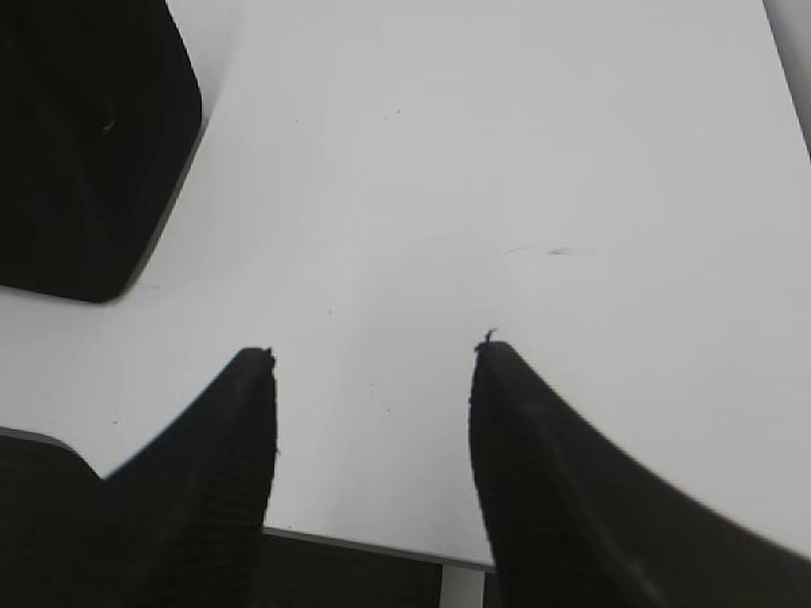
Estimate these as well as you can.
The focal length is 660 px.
Which horizontal and vertical shift centers the end effector on the black bag at pixel column 77, row 97?
Answer: 0.143m to the left and 0.011m up, then it's aligned.
From the tips of the fingers, how far forward along the approach axis is the black bag at pixel column 77, row 97?
Answer: Roughly 0.234m ahead of the tips.
